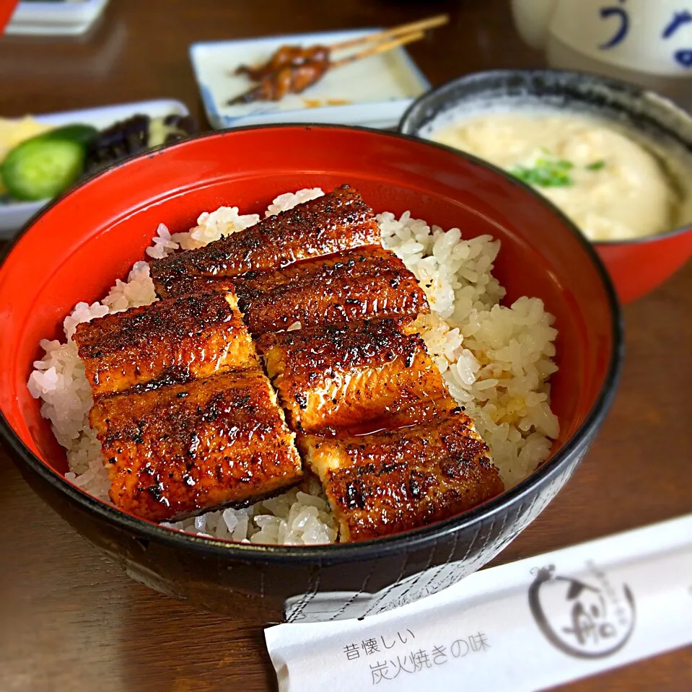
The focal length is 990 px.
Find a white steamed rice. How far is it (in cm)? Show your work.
Pixel: (450, 333)
Edge pixels: (32, 394), (555, 336)
Size in pixels = sqrt((555 - 32)**2 + (394 - 336)**2) = 526 px
True size ~ 15.2 cm
Distance from the camera = focal length * true size / size in pixels = 990 * 15.2 / 526 = 28.6 cm
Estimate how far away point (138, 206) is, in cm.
29.4
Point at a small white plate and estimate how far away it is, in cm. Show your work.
Pixel: (315, 104)
Edge pixels: (196, 79), (428, 87)
Size in pixels = sqrt((428 - 196)**2 + (87 - 79)**2) = 232 px
True size ~ 10.3 cm
Distance from the camera = focal length * true size / size in pixels = 990 * 10.3 / 232 = 44.0 cm
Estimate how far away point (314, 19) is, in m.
0.493
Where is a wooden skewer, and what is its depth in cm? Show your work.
Pixel: (395, 32)
Edge pixels: (330, 49), (449, 17)
Size in pixels = sqrt((449 - 330)**2 + (49 - 17)**2) = 123 px
True size ~ 5.6 cm
Distance from the camera = focal length * true size / size in pixels = 990 * 5.6 / 123 = 45.1 cm
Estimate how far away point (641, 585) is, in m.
0.285
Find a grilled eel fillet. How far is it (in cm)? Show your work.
Pixel: (323, 291)
Edge pixels: (176, 288), (418, 286)
Size in pixels = sqrt((418 - 176)**2 + (288 - 286)**2) = 242 px
True size ~ 6.9 cm
Distance from the camera = focal length * true size / size in pixels = 990 * 6.9 / 242 = 28.2 cm
